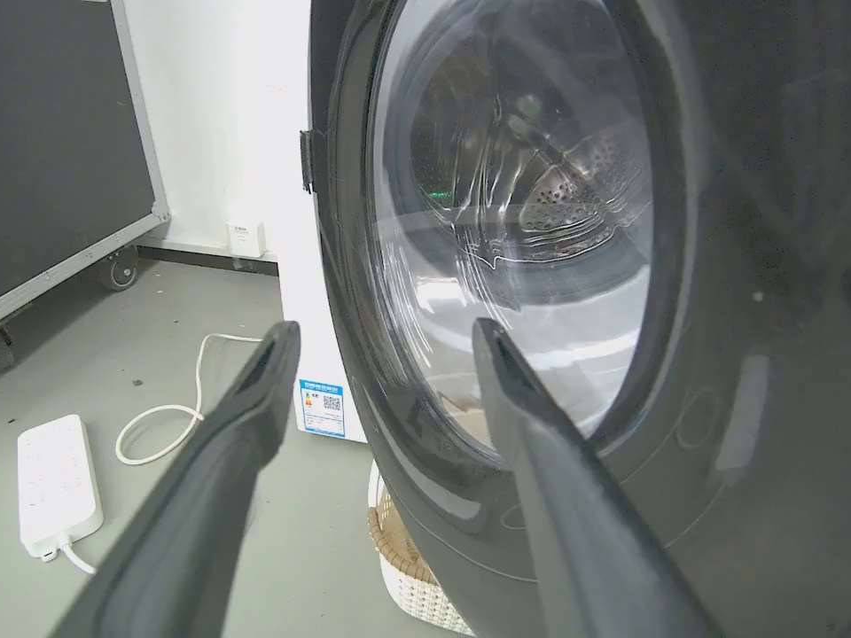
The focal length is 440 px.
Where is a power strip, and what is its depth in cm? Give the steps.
Position in the image: (59, 503)
Edge pixels: (18, 496), (97, 493)
Span in pixels = sqrt((97 - 18)^2 + (496 - 493)^2) = 79 px
True span: about 11.7 cm
Distance = focal length * true span / span in pixels = 440 * 11.7 / 79 = 65.2 cm
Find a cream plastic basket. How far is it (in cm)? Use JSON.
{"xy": [410, 581], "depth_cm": 43.2}
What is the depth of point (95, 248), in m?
0.999
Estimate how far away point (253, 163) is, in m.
1.078
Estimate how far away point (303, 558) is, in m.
0.562
